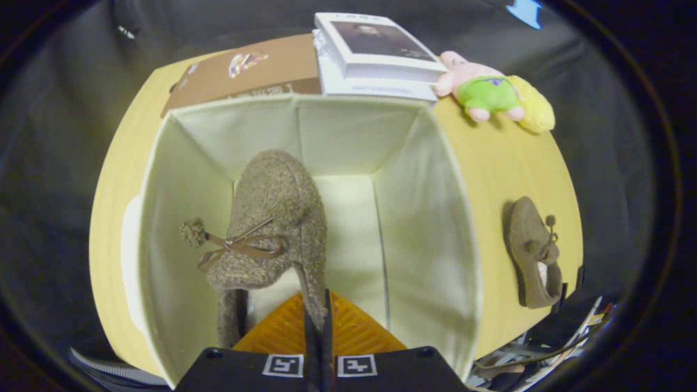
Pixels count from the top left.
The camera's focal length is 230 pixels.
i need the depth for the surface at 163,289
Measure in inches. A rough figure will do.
4 inches

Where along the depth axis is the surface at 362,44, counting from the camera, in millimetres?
278 millimetres

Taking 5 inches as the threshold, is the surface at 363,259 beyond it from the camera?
Yes

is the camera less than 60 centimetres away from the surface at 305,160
Yes

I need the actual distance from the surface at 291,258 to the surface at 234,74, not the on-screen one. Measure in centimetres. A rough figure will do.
35 centimetres

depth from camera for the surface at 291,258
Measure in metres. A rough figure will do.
0.12 metres

